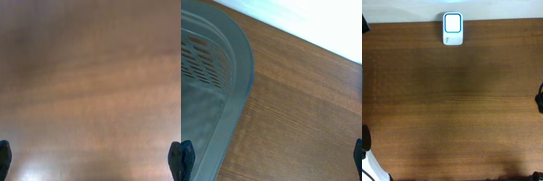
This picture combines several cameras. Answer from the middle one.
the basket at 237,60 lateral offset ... 3.7 cm to the left
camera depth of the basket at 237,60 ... 16.1 cm
